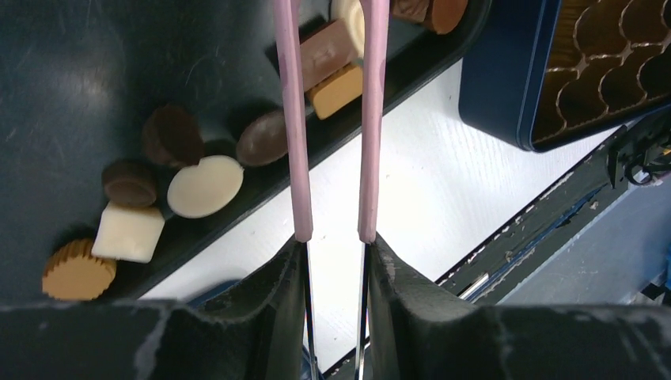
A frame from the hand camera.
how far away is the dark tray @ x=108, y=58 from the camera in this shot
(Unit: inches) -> 5.8 inches
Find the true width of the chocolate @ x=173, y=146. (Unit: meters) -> 0.025 meters
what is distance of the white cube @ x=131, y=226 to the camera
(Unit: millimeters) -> 168 millimeters
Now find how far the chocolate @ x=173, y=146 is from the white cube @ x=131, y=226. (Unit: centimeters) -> 4.9 centimeters
